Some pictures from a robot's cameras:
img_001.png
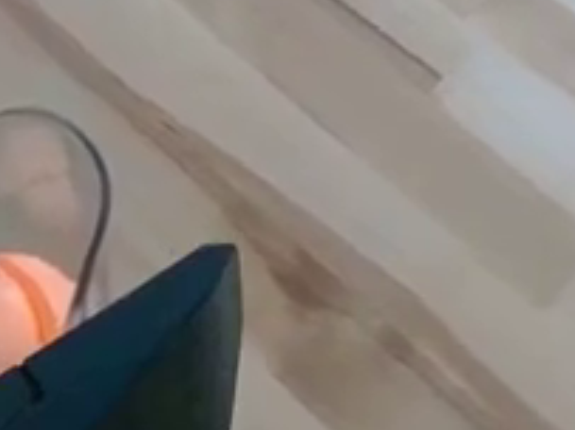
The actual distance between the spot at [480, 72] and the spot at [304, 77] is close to 8 cm.
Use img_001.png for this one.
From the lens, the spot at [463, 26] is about 41 cm away.
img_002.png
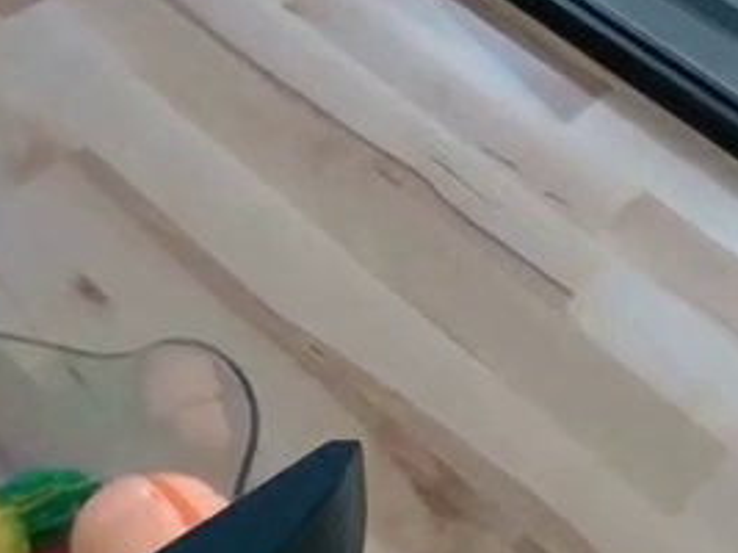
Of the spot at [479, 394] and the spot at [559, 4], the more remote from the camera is the spot at [559, 4].
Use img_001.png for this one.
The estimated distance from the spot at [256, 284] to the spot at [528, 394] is 11 cm.
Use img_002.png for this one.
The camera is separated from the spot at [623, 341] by 39 cm.
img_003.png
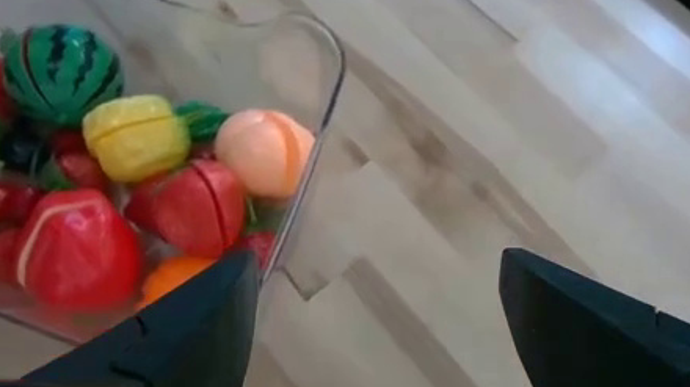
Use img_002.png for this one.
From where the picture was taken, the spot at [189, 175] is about 45 cm away.
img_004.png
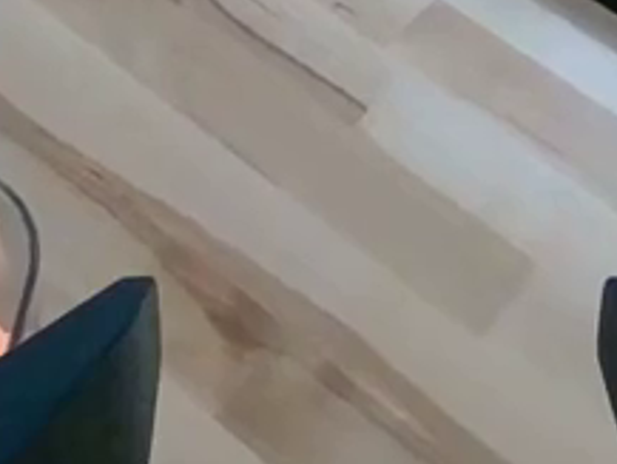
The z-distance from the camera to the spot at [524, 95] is 42 cm.
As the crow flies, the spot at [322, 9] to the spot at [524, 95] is 10 cm.
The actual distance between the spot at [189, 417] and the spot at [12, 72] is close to 17 cm.
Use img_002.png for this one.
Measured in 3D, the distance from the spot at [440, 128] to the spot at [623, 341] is 15 cm.
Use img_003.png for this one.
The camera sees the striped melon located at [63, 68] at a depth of 27 cm.
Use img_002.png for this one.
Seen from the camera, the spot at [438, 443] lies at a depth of 37 cm.
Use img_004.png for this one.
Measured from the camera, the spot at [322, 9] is 43 cm away.
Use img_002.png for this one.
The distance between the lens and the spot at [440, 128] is 46 cm.
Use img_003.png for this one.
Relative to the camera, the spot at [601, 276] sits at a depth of 31 cm.
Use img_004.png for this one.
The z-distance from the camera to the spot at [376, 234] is 38 cm.
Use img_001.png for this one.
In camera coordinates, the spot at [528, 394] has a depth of 34 cm.
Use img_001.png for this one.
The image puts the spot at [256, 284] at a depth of 36 cm.
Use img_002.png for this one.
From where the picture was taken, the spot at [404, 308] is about 40 cm away.
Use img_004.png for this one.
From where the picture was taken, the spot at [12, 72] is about 40 cm away.
